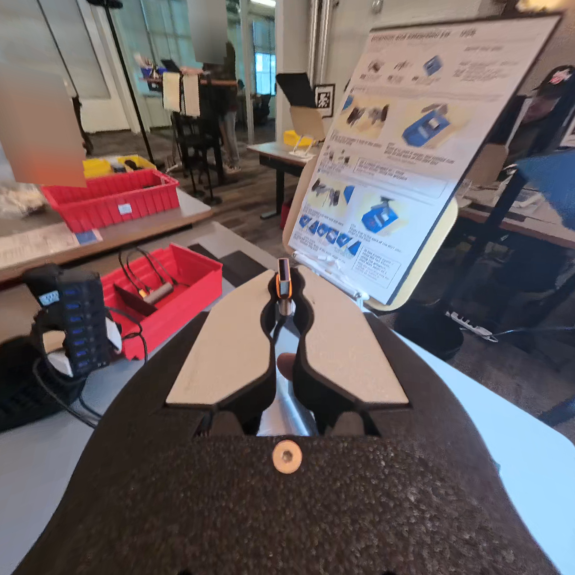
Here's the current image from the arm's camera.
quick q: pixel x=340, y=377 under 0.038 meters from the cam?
No
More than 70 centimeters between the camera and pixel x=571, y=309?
Yes
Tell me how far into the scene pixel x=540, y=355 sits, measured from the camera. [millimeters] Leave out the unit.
1440
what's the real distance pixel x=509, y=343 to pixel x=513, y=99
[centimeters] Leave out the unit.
170.0
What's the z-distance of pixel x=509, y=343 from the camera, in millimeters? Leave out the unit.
1505
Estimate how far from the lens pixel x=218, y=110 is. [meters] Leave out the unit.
3.159
